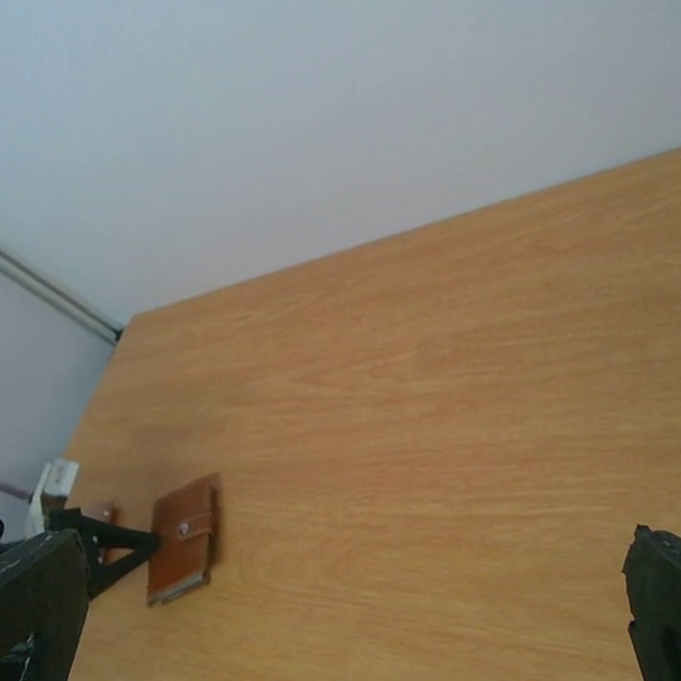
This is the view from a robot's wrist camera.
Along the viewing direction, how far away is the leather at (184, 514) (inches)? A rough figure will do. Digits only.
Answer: 23
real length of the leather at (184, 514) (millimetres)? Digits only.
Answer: 109
